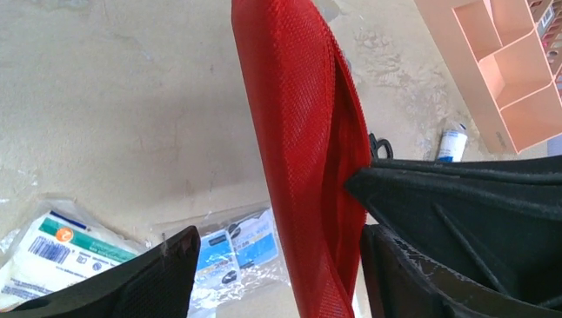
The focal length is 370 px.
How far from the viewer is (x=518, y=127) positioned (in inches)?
21.08

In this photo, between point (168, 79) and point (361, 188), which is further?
point (168, 79)

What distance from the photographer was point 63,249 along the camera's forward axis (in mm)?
266

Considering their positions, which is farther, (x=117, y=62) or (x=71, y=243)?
(x=117, y=62)

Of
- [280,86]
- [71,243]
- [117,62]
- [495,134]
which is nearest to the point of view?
[280,86]

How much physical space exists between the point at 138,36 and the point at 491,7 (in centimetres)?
41.2

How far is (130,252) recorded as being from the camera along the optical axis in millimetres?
291

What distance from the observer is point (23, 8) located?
0.861 ft

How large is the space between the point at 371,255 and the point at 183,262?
6.9 centimetres

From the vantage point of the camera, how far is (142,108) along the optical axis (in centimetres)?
30.2

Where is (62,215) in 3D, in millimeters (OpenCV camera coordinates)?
(-153, 40, 271)

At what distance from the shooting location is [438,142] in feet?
1.603

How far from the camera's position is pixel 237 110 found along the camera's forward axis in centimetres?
34.2

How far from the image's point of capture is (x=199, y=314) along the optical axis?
1.084ft

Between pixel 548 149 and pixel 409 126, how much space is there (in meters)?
0.422

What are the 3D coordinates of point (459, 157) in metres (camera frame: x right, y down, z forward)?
(0.232, -0.002, 0.469)

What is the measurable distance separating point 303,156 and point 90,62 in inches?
9.46

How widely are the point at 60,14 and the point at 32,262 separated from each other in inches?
6.76

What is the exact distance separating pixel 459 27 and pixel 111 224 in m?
0.426

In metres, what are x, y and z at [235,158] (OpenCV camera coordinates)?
(-0.041, 0.000, 0.344)

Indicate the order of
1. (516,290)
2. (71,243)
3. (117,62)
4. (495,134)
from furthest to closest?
(495,134) > (117,62) > (71,243) > (516,290)

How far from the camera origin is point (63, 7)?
27.3 cm

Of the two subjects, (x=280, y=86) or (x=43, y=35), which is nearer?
(x=280, y=86)
